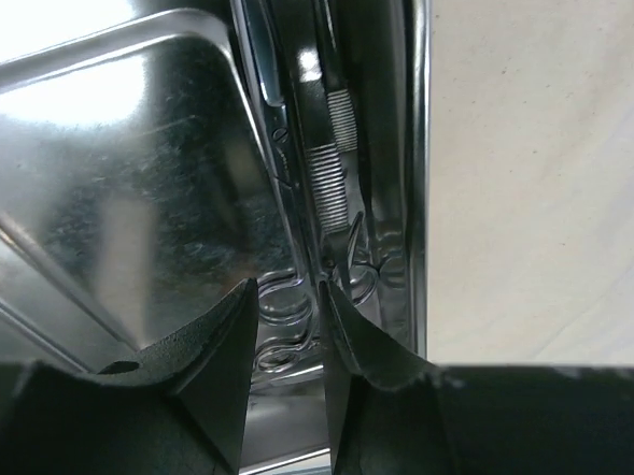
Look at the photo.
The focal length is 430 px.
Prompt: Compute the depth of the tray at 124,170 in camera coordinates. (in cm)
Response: 12.2 cm.

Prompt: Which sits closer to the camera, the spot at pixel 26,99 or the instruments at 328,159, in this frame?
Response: The spot at pixel 26,99.

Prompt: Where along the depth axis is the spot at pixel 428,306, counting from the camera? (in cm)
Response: 22.1 cm.

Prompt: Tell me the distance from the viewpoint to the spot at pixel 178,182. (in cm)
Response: 12.9 cm.

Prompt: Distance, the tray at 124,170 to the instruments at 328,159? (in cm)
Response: 6.2 cm.

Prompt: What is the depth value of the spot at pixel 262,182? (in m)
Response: 0.137 m.

